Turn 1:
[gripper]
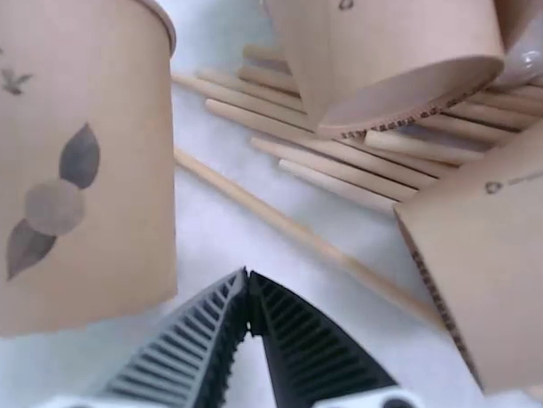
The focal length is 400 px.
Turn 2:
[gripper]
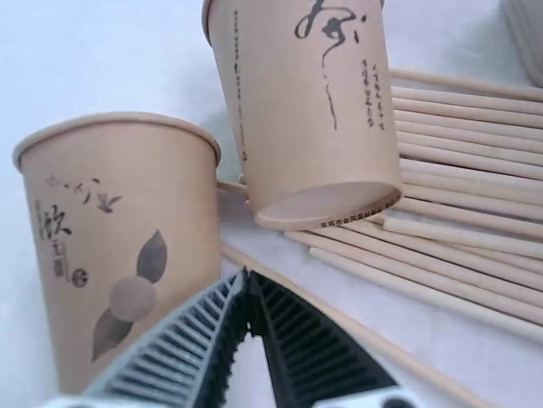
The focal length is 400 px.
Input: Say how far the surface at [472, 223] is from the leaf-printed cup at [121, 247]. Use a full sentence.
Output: distance from the surface at [472, 223] to the leaf-printed cup at [121, 247] is roughly 5.0 in
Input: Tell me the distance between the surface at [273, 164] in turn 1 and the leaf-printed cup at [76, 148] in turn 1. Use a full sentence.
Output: Measured in 3D, the distance from the surface at [273, 164] in turn 1 to the leaf-printed cup at [76, 148] in turn 1 is 3.4 in.
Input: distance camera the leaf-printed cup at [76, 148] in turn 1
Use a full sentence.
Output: The camera is separated from the leaf-printed cup at [76, 148] in turn 1 by 4.2 in.
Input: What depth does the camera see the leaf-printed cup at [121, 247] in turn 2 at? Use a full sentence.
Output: The range from the camera to the leaf-printed cup at [121, 247] in turn 2 is 4.8 in.
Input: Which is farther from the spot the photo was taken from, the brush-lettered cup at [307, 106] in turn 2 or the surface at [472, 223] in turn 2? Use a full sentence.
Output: For the brush-lettered cup at [307, 106] in turn 2 versus the surface at [472, 223] in turn 2, the deeper object is the surface at [472, 223] in turn 2.
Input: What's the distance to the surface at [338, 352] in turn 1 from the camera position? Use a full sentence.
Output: Measured from the camera, the surface at [338, 352] in turn 1 is 3.8 in away.
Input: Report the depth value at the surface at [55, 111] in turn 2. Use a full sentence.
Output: Along the camera's viewing axis, the surface at [55, 111] in turn 2 is 7.6 in out.
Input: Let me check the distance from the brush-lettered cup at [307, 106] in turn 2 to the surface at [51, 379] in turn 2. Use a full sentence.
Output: The 3D distance between the brush-lettered cup at [307, 106] in turn 2 and the surface at [51, 379] in turn 2 comes to 5.7 in.
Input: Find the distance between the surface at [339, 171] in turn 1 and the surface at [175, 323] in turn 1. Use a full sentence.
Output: distance from the surface at [339, 171] in turn 1 to the surface at [175, 323] in turn 1 is roughly 3.7 in
